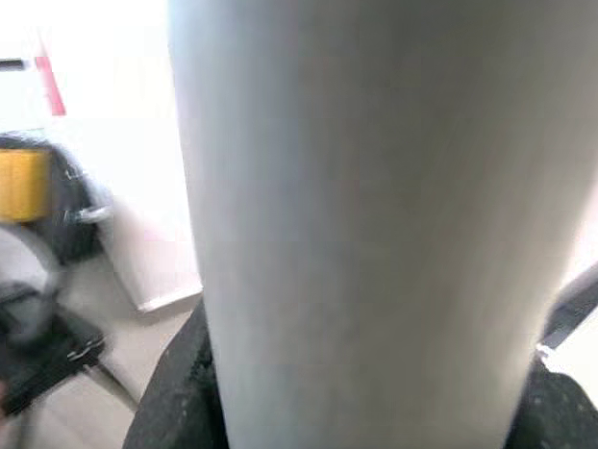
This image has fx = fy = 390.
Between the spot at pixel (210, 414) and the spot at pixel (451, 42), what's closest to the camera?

The spot at pixel (451, 42)

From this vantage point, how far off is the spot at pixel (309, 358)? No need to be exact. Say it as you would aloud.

Five centimetres

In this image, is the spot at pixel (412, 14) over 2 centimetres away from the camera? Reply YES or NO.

YES

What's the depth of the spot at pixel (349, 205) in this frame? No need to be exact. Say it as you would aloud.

Four centimetres

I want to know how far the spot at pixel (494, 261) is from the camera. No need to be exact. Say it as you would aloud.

Five centimetres

